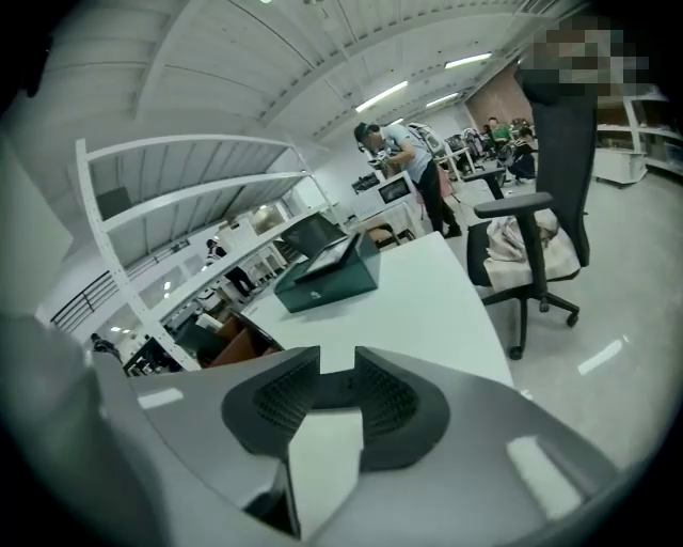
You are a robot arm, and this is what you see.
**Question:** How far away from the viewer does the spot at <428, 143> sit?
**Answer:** It's about 1121 millimetres away.

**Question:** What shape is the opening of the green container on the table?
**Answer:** Rectangular

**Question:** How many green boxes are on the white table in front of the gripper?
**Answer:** One

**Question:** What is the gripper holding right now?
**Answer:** The gripper isn't holding anything; its jaws are empty.

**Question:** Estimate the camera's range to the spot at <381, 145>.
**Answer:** 1239 millimetres.

